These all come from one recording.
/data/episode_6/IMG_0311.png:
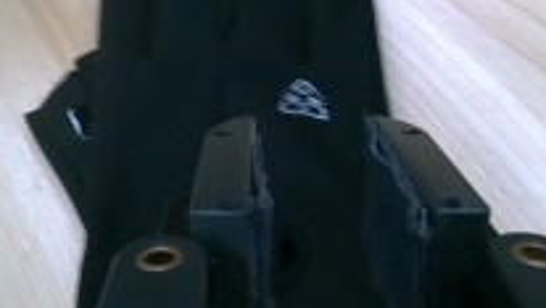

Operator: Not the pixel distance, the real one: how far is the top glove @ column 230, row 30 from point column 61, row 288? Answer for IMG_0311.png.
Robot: 4.2 inches
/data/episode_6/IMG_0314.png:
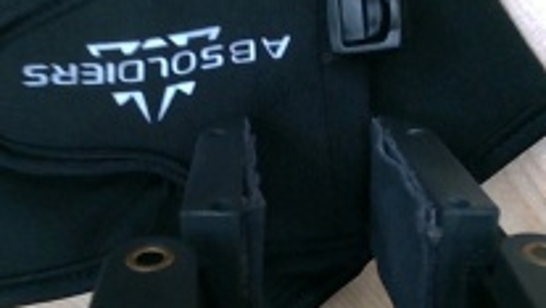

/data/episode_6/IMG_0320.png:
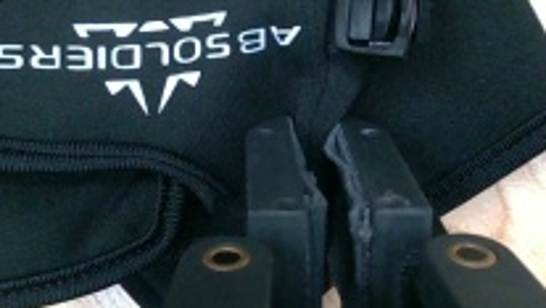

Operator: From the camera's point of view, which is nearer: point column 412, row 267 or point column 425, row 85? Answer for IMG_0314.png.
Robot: point column 412, row 267
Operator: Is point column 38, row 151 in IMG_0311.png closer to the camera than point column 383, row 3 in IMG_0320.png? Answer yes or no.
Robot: no
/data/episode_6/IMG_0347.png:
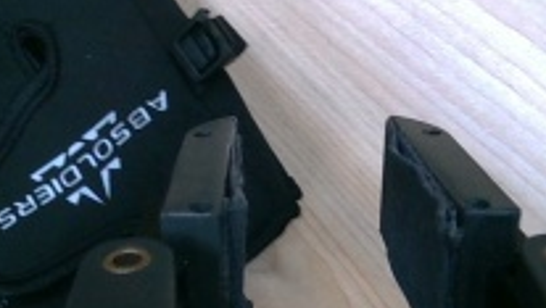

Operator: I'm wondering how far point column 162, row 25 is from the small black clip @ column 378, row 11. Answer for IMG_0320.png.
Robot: 1.3 inches
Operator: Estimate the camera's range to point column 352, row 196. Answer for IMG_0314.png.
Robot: 3.9 inches
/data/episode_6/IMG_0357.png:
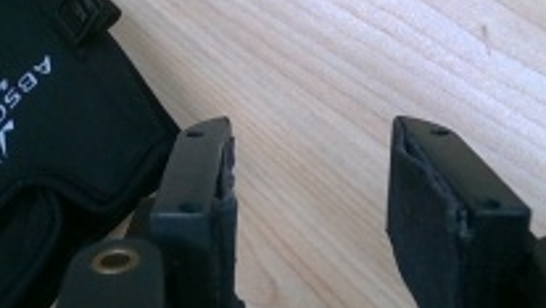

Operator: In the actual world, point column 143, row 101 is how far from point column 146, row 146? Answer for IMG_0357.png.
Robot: 0.5 inches
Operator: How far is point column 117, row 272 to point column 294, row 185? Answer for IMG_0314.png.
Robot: 1.6 inches
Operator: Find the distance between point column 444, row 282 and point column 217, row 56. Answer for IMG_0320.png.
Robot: 1.9 inches
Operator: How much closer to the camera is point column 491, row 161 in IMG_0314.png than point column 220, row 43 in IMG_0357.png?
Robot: 2.4 inches
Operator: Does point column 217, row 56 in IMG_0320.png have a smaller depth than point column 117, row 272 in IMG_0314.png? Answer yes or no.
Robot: no
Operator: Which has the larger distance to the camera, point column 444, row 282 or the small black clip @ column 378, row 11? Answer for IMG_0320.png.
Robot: the small black clip @ column 378, row 11
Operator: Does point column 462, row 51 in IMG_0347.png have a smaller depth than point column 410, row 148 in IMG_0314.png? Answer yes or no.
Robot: no
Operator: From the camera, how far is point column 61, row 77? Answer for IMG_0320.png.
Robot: 3.5 inches
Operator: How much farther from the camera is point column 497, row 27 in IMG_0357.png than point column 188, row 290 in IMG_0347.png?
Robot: 4.0 inches
